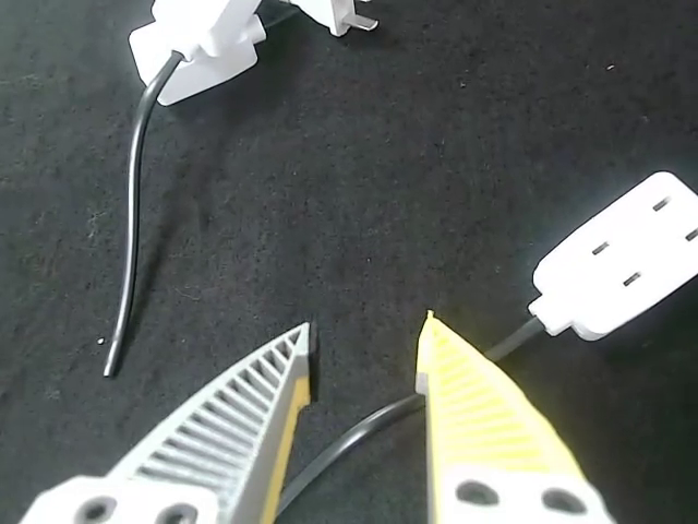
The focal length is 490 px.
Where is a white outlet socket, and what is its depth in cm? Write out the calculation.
Pixel: (627, 262)
Edge pixels: (589, 219), (652, 306)
Size in the image = √((652 − 589)² + (306 − 219)²) = 107 px
Real size ≈ 2.7 cm
Depth = focal length × real size / size in the image = 490 × 2.7 / 107 = 12.4 cm
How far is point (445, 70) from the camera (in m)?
0.176
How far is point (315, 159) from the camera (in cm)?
17.7
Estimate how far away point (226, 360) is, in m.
0.161
